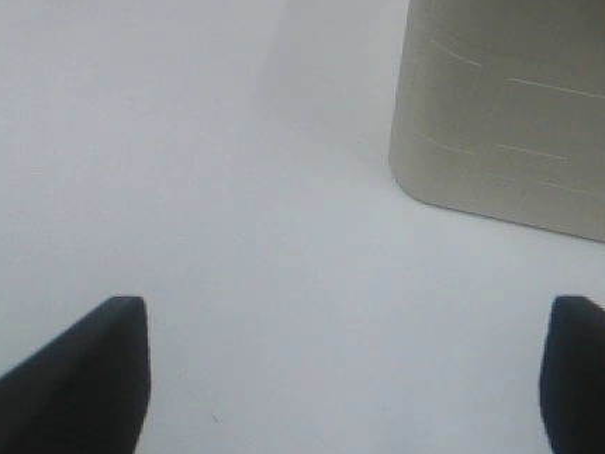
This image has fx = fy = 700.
Input: Give the depth of the spot at pixel <372, 203> relative to the camera. A rough figure will do.
Output: 43 centimetres
Input: the camera and the spot at pixel <560, 24> more than 60 centimetres apart? (Y/N)
Output: N
Input: How much is the distance from the spot at pixel <242, 246> to the spot at pixel <372, 203>? A rough figure will do.
Output: 8 centimetres
Input: Please compute the straight-line distance between the spot at pixel <560, 24> and the spot at pixel <51, 277>. A rough figure will do.
Output: 29 centimetres
